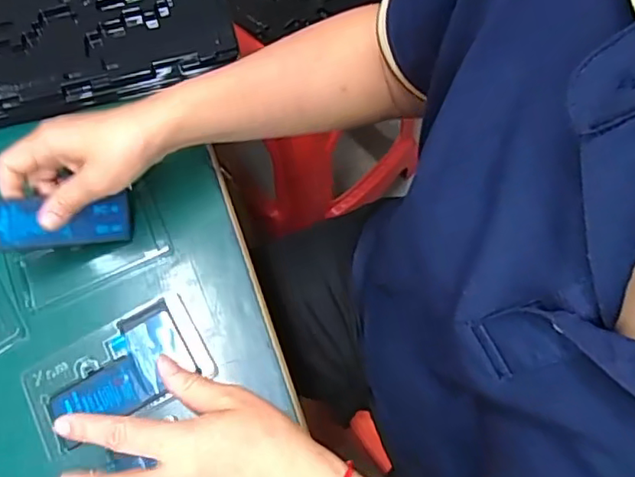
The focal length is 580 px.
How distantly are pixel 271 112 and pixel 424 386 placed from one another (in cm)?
21.8

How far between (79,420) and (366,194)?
83.3 centimetres

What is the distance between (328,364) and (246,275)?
19.8cm

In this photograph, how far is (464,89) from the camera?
0.927 ft

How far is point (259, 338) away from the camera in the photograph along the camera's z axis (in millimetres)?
424

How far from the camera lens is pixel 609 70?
7.77 inches

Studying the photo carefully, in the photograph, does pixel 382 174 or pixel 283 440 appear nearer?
pixel 283 440

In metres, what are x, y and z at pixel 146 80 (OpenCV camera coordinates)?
(-0.151, -0.140, 0.490)

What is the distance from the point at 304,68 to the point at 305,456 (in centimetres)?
26.2

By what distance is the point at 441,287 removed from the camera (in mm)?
304

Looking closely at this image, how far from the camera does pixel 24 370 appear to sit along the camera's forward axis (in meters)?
0.407

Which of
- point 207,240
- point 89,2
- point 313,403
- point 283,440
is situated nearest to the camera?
point 283,440

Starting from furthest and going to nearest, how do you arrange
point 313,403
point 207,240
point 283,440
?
point 313,403 → point 207,240 → point 283,440

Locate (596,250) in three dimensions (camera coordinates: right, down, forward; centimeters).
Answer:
(9.5, 0.4, 21.6)

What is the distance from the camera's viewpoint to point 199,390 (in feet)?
1.162

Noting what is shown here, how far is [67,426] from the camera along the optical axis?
332 millimetres

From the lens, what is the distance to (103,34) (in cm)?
51.3

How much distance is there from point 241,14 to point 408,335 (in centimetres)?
63.2

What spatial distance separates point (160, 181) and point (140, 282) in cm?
8.9

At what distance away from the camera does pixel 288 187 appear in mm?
1096

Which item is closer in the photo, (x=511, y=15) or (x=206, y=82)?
(x=511, y=15)

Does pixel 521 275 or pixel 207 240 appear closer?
pixel 521 275

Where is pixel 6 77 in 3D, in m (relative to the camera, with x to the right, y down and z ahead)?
(-0.283, -0.146, 0.488)
